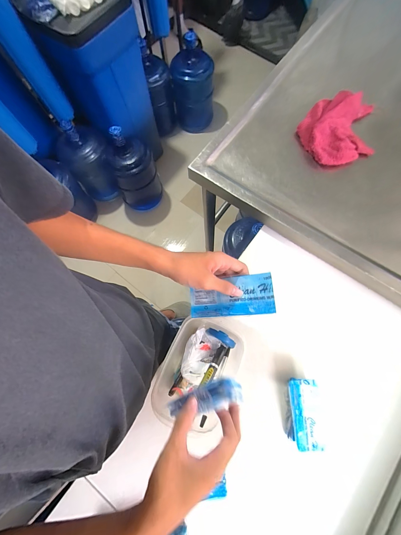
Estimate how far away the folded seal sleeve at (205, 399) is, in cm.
28.6
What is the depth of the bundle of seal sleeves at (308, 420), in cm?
39.6
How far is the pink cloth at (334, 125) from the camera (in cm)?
51.3
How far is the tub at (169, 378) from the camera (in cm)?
40.0
